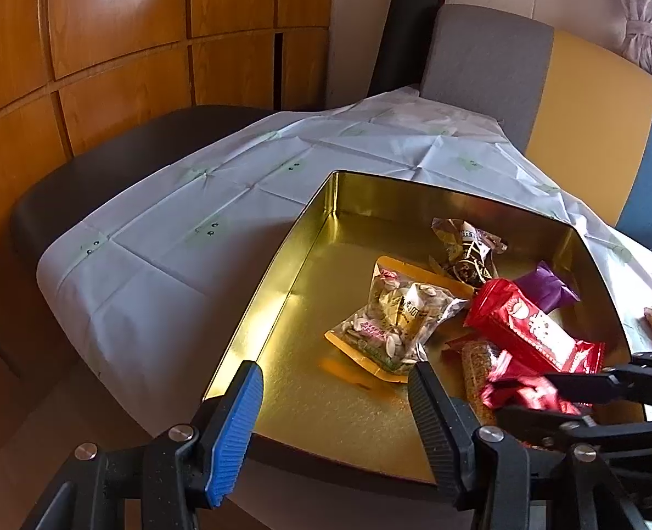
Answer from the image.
Question: how far past the point at [301, 355] is the point at [285, 151], depth-wise
Roughly is fine.
Answer: 254 mm

Question: Report the depth value at the point at [380, 187]. Roughly is fine.
Answer: 334 mm

Question: Is the point at [565, 93] further away from the camera than the point at [235, 364]? True or false?
Answer: True

Question: At what distance from the camera does the point at [538, 291] appear? Roughly is fine.
Answer: 236 mm

